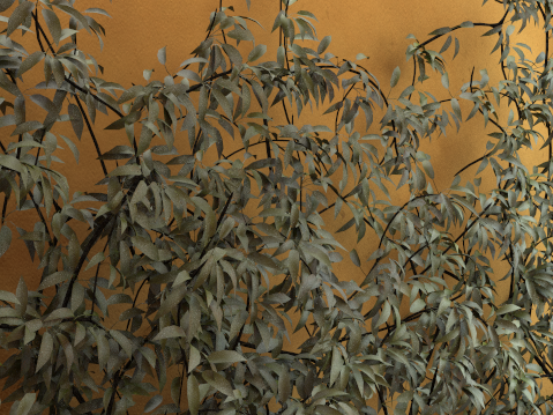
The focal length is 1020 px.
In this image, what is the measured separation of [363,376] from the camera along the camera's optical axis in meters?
2.27

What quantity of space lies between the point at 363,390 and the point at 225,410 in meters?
0.35

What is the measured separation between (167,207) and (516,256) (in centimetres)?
123

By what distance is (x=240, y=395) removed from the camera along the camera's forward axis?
2.05 meters

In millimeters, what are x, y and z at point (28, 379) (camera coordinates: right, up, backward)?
(-503, -351, -2124)

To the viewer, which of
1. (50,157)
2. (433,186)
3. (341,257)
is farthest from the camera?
(433,186)

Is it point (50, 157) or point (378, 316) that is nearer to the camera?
point (50, 157)

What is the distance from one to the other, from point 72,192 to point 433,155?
48.8 inches

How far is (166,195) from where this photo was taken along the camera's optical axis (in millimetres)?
2193

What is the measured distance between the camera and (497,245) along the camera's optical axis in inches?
132

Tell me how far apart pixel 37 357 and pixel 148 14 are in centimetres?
90

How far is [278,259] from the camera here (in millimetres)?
2777

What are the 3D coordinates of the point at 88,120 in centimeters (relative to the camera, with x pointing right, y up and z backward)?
(-41, 19, -230)

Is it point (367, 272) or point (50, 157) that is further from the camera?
point (367, 272)

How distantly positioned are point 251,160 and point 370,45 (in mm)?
578

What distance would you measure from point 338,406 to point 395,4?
53.5 inches

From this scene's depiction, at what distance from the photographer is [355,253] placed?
9.03 feet

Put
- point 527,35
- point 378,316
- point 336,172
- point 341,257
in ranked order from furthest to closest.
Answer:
point 527,35 → point 336,172 → point 341,257 → point 378,316

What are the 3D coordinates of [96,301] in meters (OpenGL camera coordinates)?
(-0.37, -0.19, -2.14)

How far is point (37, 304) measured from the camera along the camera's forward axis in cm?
215

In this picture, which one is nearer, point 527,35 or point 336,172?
point 336,172

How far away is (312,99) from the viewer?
2.88 meters

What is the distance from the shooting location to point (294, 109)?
2.84 metres
